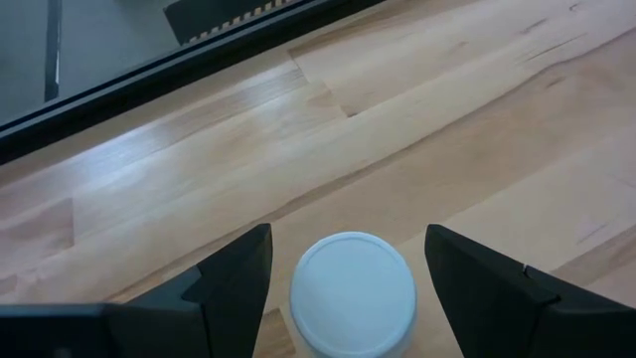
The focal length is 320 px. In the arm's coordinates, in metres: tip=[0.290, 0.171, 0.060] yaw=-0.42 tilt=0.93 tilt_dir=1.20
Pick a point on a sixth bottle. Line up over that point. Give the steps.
Sixth bottle: at (353, 294)
Spot straight below the gripper: (350, 238)
Error right in the image: about 0.000 m
Error up in the image: about -0.022 m
Image right, in the arm's axes = (cos(yaw), sin(yaw)) = (cos(-0.42), sin(-0.42)) = (0.913, -0.408)
Image up, in the arm's axes = (-sin(yaw), cos(yaw)) = (0.408, 0.913)
Move = error right * image right + error up * image up = 0.000 * (0.913, -0.408) + (-0.022) * (0.408, 0.913) = (-0.009, -0.020) m
Goal = tip + move = (0.290, 0.171) + (-0.009, -0.020) = (0.281, 0.151) m
Distance to move = sqrt((-0.009)^2 + (-0.020)^2) = 0.022 m
Lined up before the move (within 0.02 m)? 0.022 >= 0.02, so no
